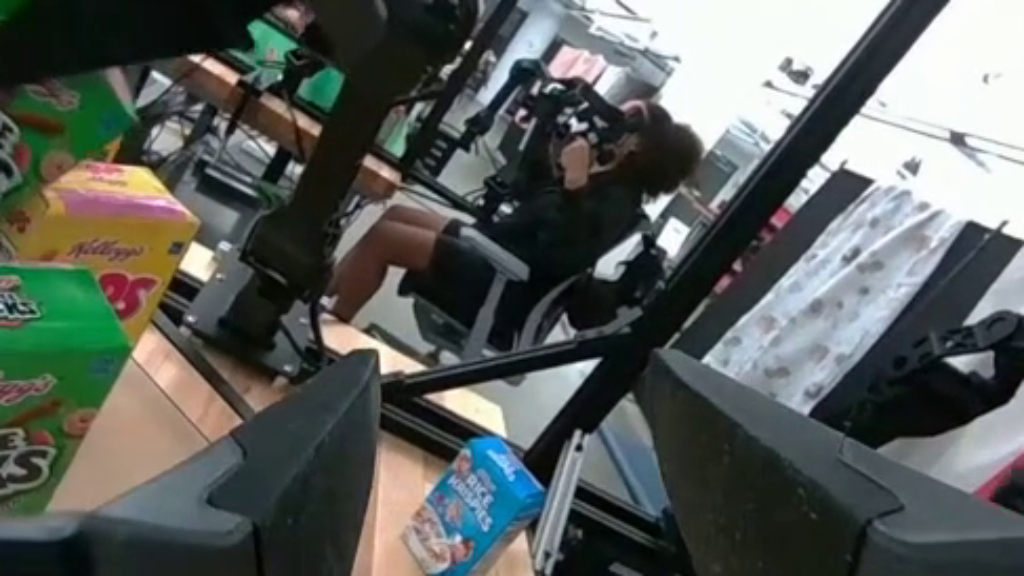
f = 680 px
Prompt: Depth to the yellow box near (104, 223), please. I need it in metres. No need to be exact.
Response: The yellow box near (104, 223) sits about 0.26 metres away.

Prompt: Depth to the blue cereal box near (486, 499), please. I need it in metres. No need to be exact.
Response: The blue cereal box near (486, 499) sits about 0.58 metres away.

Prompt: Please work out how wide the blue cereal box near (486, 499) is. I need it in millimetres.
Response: Around 80 millimetres, I'd say.

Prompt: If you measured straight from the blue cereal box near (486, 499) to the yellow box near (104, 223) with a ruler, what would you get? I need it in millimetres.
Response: roughly 415 millimetres

